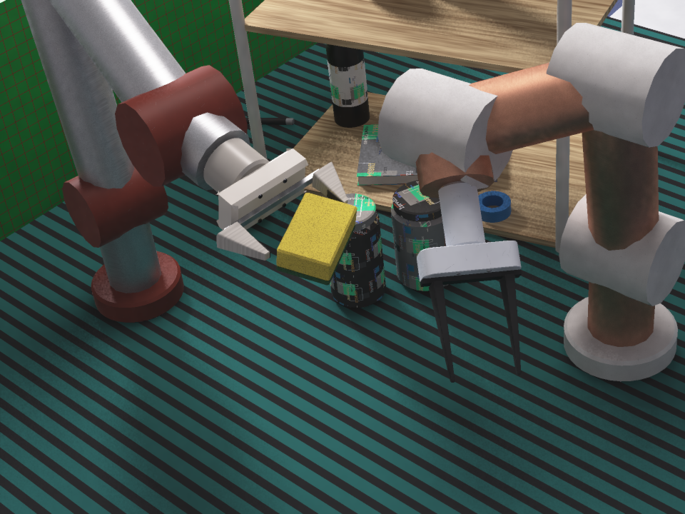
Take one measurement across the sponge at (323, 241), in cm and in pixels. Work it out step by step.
True size ≈ 6.1 cm
Endpoints: (289, 226), (344, 251)
Size in the image = √((344 − 289)² + (251 − 226)²) = 60 px
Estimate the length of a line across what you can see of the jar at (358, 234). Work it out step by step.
True size ≈ 15.8 cm
Endpoints: (358, 194), (358, 307)
Size in the image = 307 − 194 = 113 px
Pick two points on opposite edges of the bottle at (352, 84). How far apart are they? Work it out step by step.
True size ≈ 5.8 cm
Endpoints: (331, 87), (366, 83)
Size in the image = √((366 − 331)² + (87 − 83)²) = 35 px
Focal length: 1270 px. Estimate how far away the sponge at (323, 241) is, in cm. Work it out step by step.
Distance from the camera = focal length × true size ÷ size in the image = 1270 × 6.1 ÷ 60 = 129.1 cm
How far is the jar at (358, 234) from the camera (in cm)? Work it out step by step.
Distance from the camera = focal length × true size ÷ size in the image = 1270 × 15.8 ÷ 113 = 177.6 cm
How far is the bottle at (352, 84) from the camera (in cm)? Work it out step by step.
Distance from the camera = focal length × true size ÷ size in the image = 1270 × 5.8 ÷ 35 = 210.5 cm
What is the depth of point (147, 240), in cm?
175.9
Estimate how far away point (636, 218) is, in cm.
147.4
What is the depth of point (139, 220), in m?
1.720
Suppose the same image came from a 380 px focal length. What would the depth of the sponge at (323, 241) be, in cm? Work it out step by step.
Distance from the camera = focal length × true size ÷ size in the image = 380 × 6.1 ÷ 60 = 38.6 cm
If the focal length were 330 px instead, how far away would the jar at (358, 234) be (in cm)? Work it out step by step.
Distance from the camera = focal length × true size ÷ size in the image = 330 × 15.8 ÷ 113 = 46.1 cm
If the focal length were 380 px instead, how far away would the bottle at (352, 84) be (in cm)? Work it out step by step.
Distance from the camera = focal length × true size ÷ size in the image = 380 × 5.8 ÷ 35 = 63.0 cm
